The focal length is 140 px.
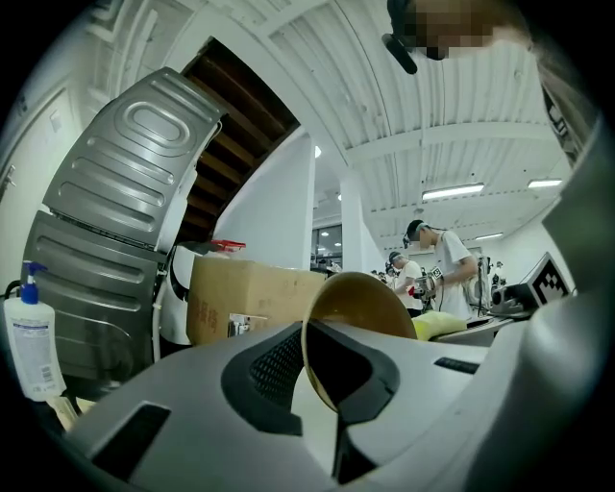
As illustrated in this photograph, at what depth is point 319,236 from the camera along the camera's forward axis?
16.652 ft

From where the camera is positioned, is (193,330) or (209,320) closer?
(209,320)

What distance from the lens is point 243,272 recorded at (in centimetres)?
41.6

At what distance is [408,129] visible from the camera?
1260 millimetres

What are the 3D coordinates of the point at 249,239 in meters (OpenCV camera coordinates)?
(-0.593, -0.064, 1.410)

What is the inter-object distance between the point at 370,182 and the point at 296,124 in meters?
1.579

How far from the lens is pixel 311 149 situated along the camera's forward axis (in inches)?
51.53

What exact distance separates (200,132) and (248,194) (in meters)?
1.247

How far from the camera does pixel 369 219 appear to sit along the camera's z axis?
11.046 ft

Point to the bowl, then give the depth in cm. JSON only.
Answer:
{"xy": [357, 323], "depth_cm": 14.2}

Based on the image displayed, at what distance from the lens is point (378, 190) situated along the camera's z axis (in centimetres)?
248.4

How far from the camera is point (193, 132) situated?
0.442 m

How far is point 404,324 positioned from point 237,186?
6.166 ft

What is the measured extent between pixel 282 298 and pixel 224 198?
1610 millimetres

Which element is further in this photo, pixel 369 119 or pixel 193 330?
pixel 369 119

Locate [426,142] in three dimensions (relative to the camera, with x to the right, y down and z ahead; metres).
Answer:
(1.382, -1.212, 1.200)

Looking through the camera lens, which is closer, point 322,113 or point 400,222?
point 322,113

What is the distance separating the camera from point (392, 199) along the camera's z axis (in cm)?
266.7
